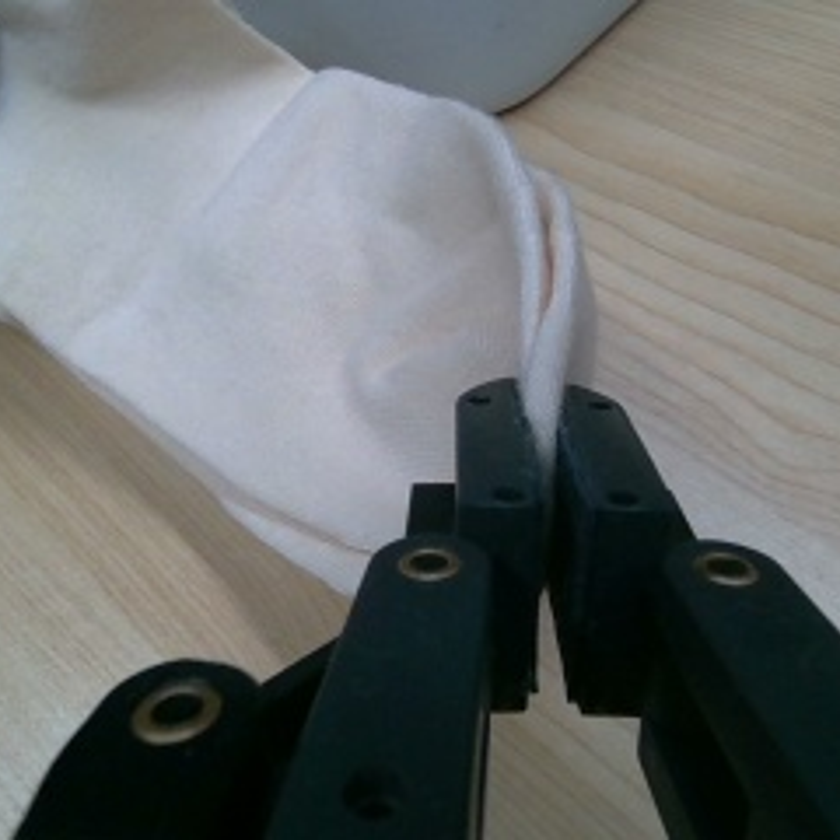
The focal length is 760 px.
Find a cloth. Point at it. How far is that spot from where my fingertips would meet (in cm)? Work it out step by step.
Where the fingertips would meet: at (531, 463), depth ≈ 11.2 cm
Cloth: at (274, 236), depth ≈ 13.4 cm
Ahead = object depth - fingertip depth = 13.4 - 11.2 = 2.2 cm
Right of the fingertips ≈ -4.4 cm
Down from the fingertips ≈ -3.9 cm
Total distance = √(ahead² + right² + down²) = √(2.2² + (-4.4)² + (-3.9)²) = 6.3 cm
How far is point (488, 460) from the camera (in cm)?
8.4
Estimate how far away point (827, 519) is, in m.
0.14
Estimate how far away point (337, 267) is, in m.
0.13
